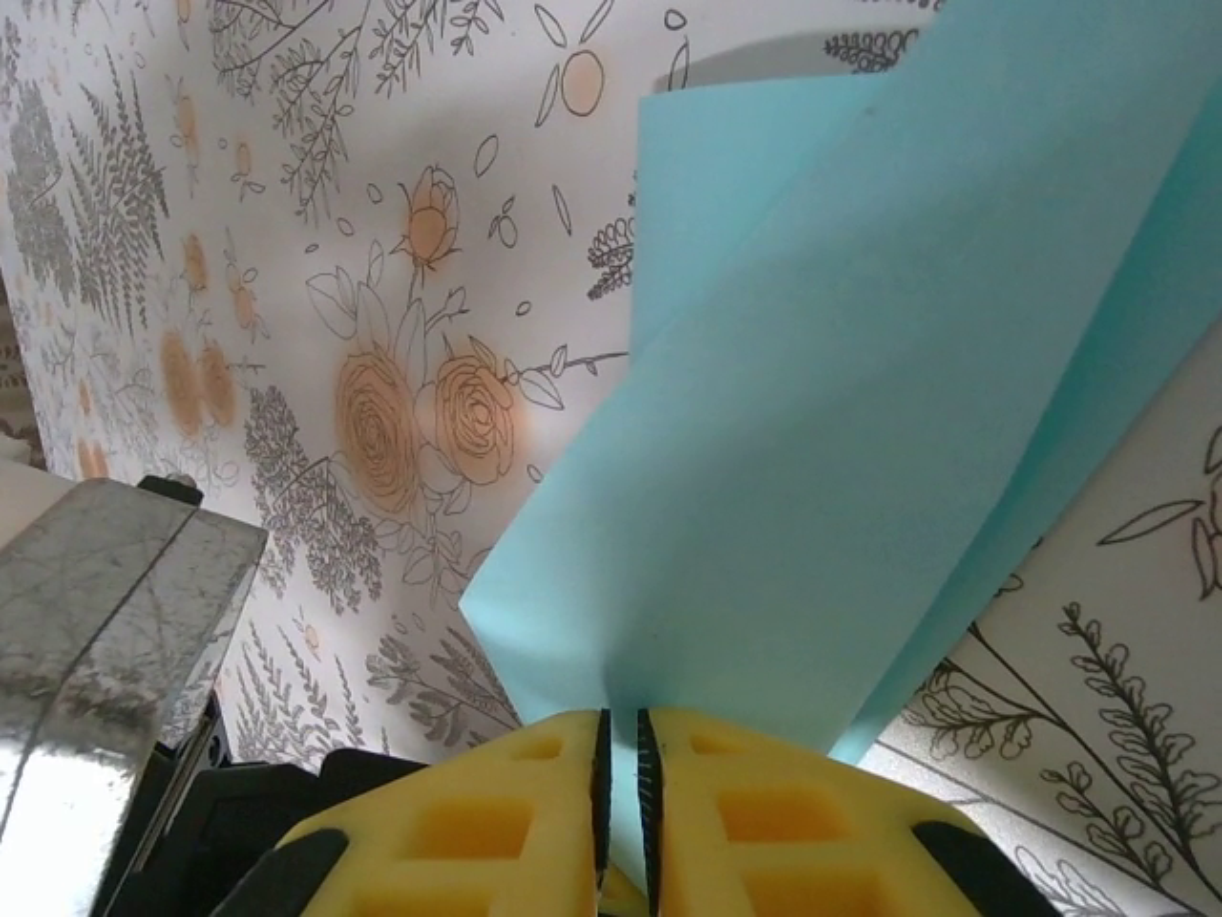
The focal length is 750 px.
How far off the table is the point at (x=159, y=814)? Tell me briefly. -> Its height is 6.2 cm.
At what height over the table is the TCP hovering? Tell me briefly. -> I'd estimate 2.6 cm.
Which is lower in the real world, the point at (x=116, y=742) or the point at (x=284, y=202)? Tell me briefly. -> It's the point at (x=284, y=202).
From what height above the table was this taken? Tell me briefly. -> It's 8.5 cm up.
